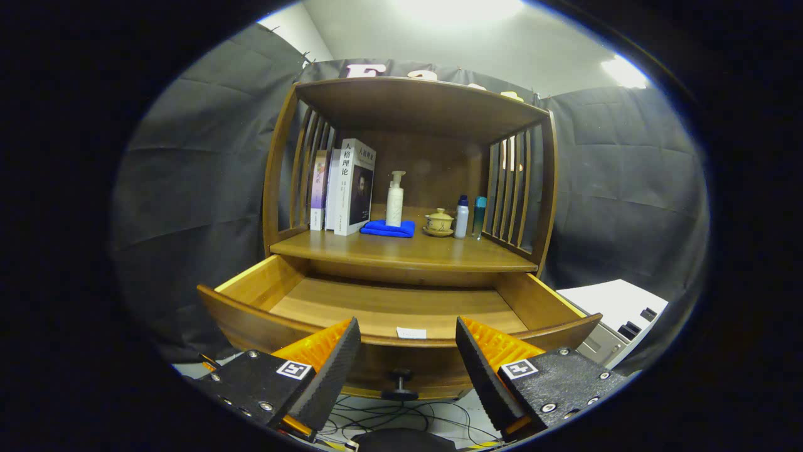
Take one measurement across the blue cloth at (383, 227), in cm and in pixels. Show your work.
True size ~ 13.4 cm
Edge pixels: (363, 227), (415, 229)
Size in the image = sqrt((415 - 363)**2 + (229 - 227)**2) = 52 px
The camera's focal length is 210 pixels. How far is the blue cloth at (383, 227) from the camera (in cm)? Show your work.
Depth = focal length * true size / size in the image = 210 * 13.4 / 52 = 54.1 cm
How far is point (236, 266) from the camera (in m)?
0.675
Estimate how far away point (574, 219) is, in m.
0.861
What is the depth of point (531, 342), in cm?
15.6
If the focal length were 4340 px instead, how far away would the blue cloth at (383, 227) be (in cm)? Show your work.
Depth = focal length * true size / size in the image = 4340 * 13.4 / 52 = 1118.4 cm
